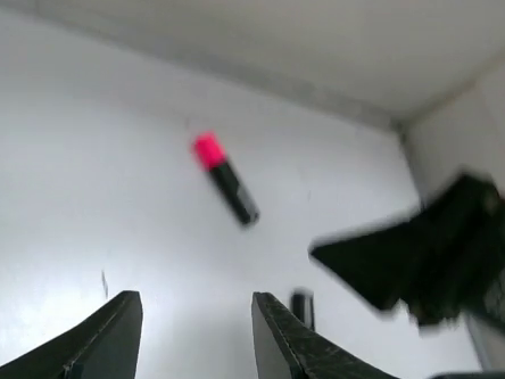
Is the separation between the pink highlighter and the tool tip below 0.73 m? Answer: Yes.
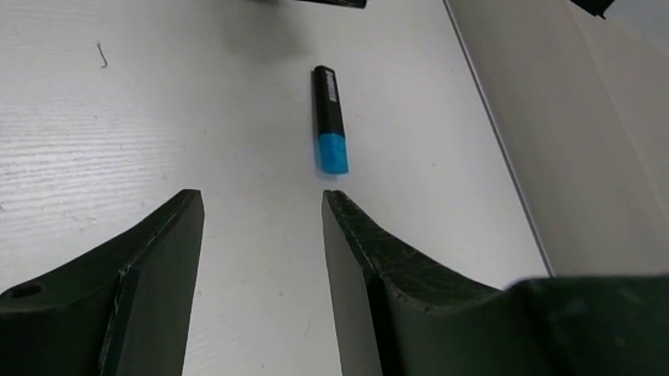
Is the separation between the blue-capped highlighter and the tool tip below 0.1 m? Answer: No.
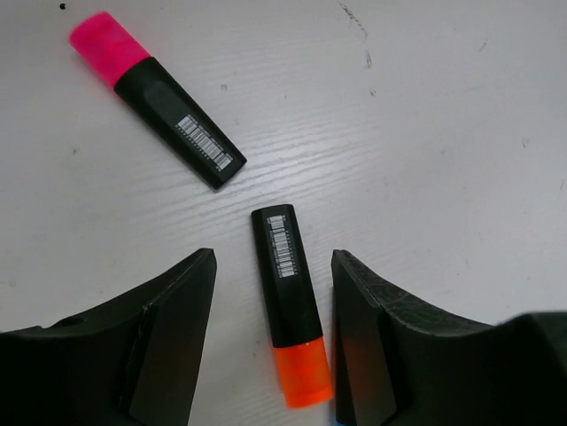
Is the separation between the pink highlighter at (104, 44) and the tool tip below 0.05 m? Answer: No.
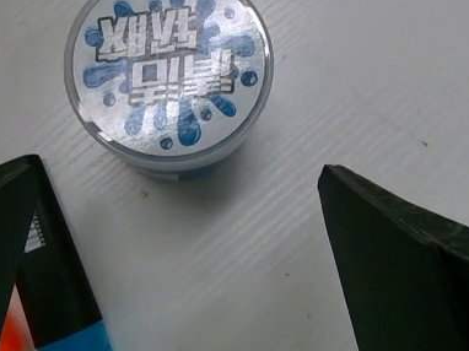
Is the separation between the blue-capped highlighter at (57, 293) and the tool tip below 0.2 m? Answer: Yes.
